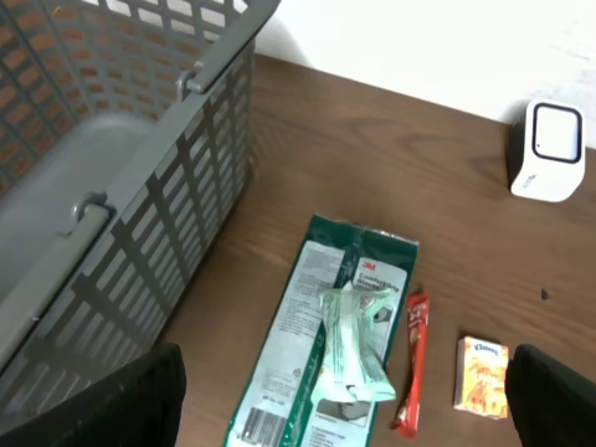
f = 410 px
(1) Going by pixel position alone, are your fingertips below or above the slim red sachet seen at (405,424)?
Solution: above
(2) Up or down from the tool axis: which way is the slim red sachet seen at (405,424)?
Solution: down
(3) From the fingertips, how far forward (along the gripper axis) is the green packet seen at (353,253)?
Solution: 14.1 in
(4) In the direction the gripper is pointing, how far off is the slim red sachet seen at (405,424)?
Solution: 7.9 in
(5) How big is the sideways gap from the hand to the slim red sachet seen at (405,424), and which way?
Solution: right 2.5 in
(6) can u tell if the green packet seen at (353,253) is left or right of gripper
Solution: right
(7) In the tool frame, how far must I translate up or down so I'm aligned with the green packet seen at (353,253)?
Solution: down 7.0 in
